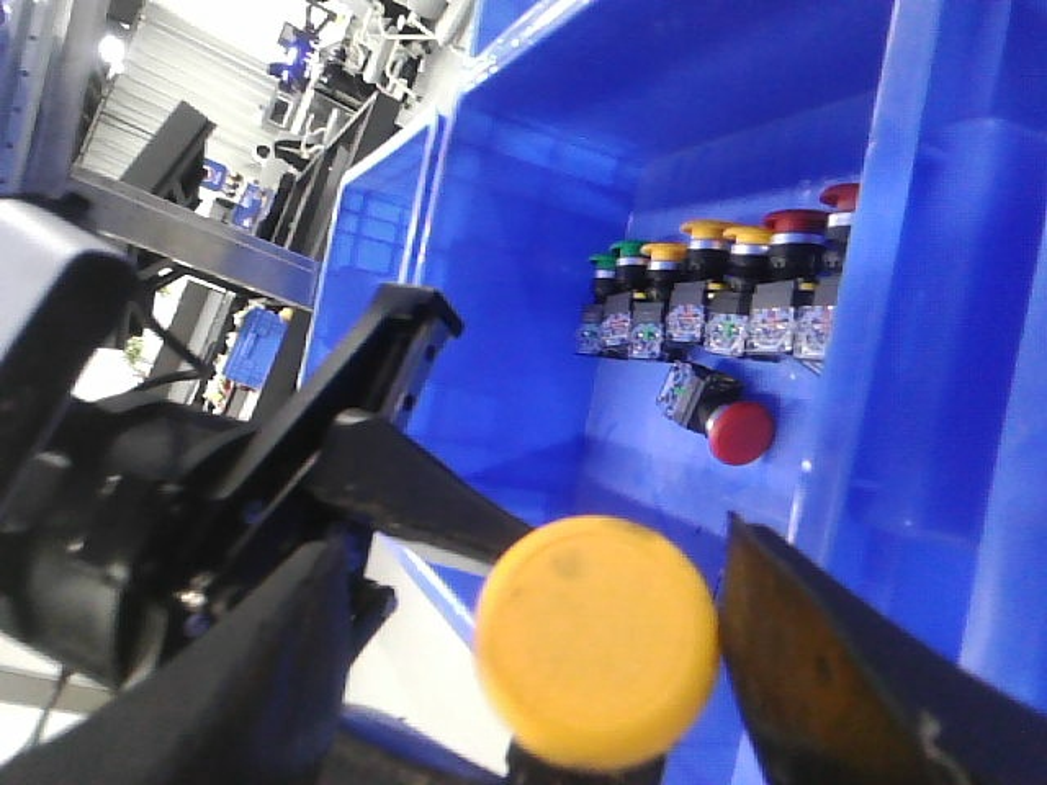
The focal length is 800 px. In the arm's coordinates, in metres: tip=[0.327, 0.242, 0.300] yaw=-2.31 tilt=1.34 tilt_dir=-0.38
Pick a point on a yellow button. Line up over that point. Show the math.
Yellow button: at (597, 653)
Where the gripper would land: (539, 595)
Offset right in the image ≈ 0.003 m
Offset up in the image ≈ -0.008 m
Image right, in the arm's axes = (cos(yaw), sin(yaw)) = (cos(-2.31), sin(-2.31)) = (-0.674, -0.739)
Image up, in the arm's axes = (-sin(yaw), cos(yaw)) = (0.739, -0.674)
Move = offset right × image right + offset up × image up = 0.003 × (-0.674, -0.739) + (-0.008) × (0.739, -0.674) = (-0.008, 0.003) m
New position = tip + move = (0.327, 0.242) + (-0.008, 0.003) = (0.319, 0.245) m
Length of the move = √((-0.008)² + 0.003²) = 0.009 m
Lined up already (within 0.02 m)? 0.009 < 0.02, so yes
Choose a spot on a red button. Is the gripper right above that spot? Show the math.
Red button: at (743, 426)
Where the gripper would land: (539, 595)
Offset right in the image ≈ -0.124 m, ignoring height (the point only appears right of the landing spot because of the viewpoint)
Offset up in the image ≈ 0.232 m
Image right, in the arm's axes = (cos(yaw), sin(yaw)) = (cos(-2.31), sin(-2.31)) = (-0.674, -0.739)
Image up, in the arm's axes = (-sin(yaw), cos(yaw)) = (0.739, -0.674)
Move = offset right × image right + offset up × image up = -0.124 × (-0.674, -0.739) + 0.232 × (0.739, -0.674) = (0.255, -0.065) m
New position = tip + move = (0.327, 0.242) + (0.255, -0.065) = (0.582, 0.177) m
Length of the move = √(0.255² + (-0.065)²) = 0.263 m
Lined up (within 0.02 m)? 0.263 ≥ 0.02, so no
